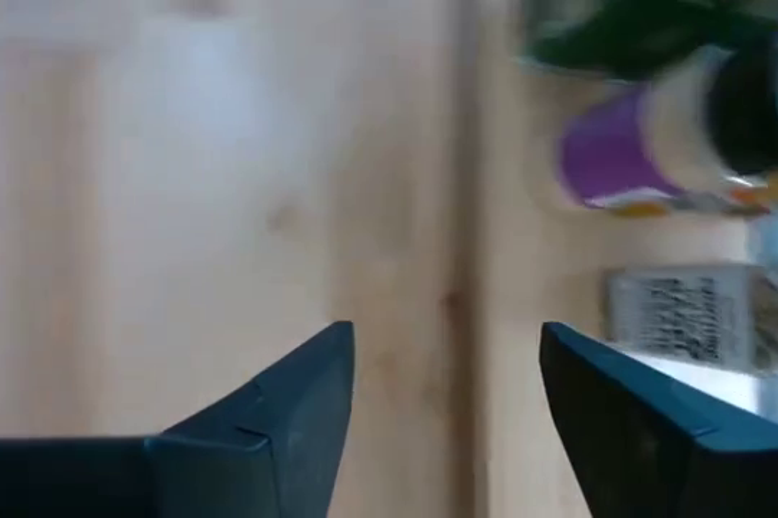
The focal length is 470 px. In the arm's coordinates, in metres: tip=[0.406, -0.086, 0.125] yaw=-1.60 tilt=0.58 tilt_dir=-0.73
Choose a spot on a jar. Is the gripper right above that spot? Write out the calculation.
Jar: at (751, 318)
Spot straight below the gripper: (324, 317)
Offset right in the picture ≈ 0.130 m
Offset up in the picture ≈ 0.003 m
Picture right, in the arm's axes = (cos(yaw), sin(yaw)) = (cos(-1.60), sin(-1.60)) = (-0.029, -1.000)
Picture up, in the arm's axes = (-sin(yaw), cos(yaw)) = (1.000, -0.029)
Move = offset right * picture right + offset up * picture up = 0.130 * (-0.029, -1.000) + 0.003 * (1.000, -0.029) = (-0.001, -0.130) m
Goal = tip + move = (0.406, -0.086) + (-0.001, -0.130) = (0.405, -0.216) m
Length of the move = sqrt((-0.001)^2 + (-0.130)^2) = 0.130 m
Lined up (within 0.02 m)? 0.130 >= 0.02, so no
